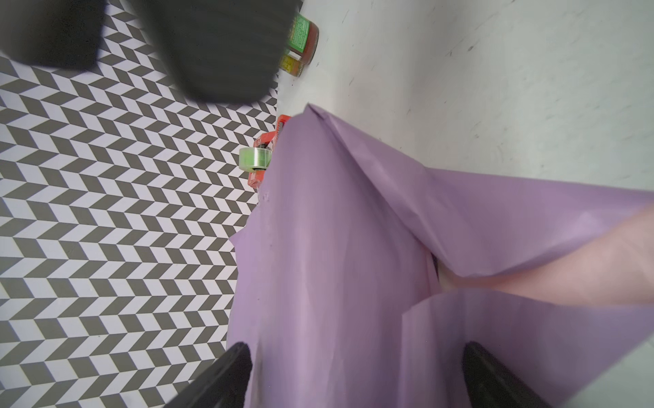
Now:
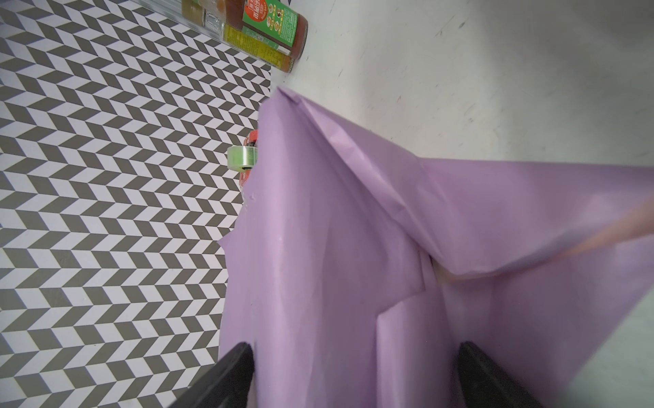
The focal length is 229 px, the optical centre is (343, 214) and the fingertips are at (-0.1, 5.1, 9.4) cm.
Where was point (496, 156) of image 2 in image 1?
[499, 171]
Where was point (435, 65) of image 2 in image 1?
[444, 83]
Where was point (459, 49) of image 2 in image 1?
[468, 70]
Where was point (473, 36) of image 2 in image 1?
[481, 59]
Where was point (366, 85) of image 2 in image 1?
[376, 96]
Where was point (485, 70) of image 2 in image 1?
[492, 91]
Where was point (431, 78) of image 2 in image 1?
[439, 94]
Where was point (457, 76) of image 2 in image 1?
[465, 95]
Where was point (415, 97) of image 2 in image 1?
[424, 111]
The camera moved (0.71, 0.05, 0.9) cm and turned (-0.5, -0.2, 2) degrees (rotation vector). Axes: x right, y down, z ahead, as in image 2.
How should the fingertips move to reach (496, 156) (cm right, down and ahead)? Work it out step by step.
Same point in image 1: (499, 171)
Lens distortion: small
Corrected for the turn = (499, 171) rotated by (0.5, 0.2, -2) degrees = (499, 163)
Parallax in y = 163 - 156 = 7 px, too small to triangulate
Depth by eye ≈ 9.0 cm
Right of the camera = (x - centre x) * depth / focal length = (496 - 343) * 9.0 / 229 = 6.0 cm
Down from the camera = (y - centre y) * depth / focal length = (156 - 214) * 9.0 / 229 = -2.3 cm
Offset = (right, down, depth) - fingertips = (6.0, -2.3, 9.0) - (-0.1, 5.1, 9.4) = (6.1, -7.4, -0.4) cm
Between the fingers? no
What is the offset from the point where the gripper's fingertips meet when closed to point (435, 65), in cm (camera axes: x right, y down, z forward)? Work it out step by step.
Same point in image 1: (444, 83)
Lens distortion: small, but non-square pixels can throw off triangulation
Depth by eye ≈ 12.4 cm
Right of the camera ≈ 5.0 cm
Down from the camera ≈ -7.6 cm
Offset = (right, down, depth) - fingertips = (5.0, -7.6, 12.4) - (-0.1, 5.1, 9.4) = (5.1, -12.7, 3.0) cm
Between the fingers? no
